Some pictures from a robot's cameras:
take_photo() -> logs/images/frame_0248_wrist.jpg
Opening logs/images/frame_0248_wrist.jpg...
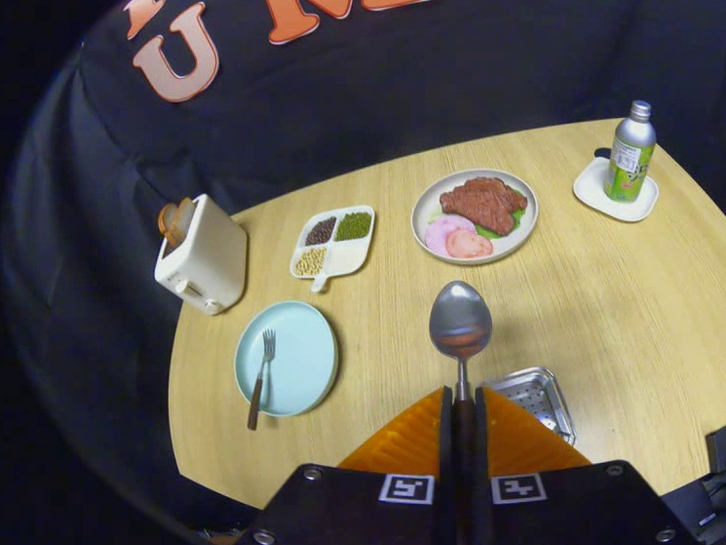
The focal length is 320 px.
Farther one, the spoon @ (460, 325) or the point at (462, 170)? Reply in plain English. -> That's the point at (462, 170).
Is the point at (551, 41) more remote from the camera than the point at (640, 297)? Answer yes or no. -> yes
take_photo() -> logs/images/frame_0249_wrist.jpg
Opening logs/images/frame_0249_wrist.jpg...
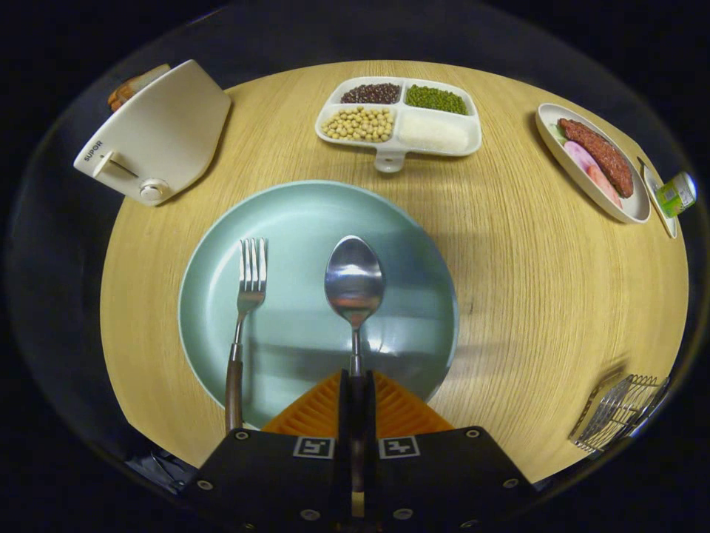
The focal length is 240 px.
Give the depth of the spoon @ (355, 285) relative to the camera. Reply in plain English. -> About 158 mm from the camera.
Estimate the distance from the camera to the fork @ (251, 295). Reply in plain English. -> Estimated at 178 mm.
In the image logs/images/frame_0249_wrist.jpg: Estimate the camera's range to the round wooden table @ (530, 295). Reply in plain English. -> The depth is 155 mm.
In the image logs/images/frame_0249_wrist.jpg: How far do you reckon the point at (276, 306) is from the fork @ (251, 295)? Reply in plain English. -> Around 23 mm, point to point.
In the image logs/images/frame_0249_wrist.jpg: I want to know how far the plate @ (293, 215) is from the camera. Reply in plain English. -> 183 mm or so.
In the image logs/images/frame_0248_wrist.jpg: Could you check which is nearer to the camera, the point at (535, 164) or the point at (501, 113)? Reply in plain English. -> It looks like the point at (535, 164) is nearer.
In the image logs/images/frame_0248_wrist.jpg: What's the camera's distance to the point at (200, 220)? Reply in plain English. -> Estimated at 571 mm.
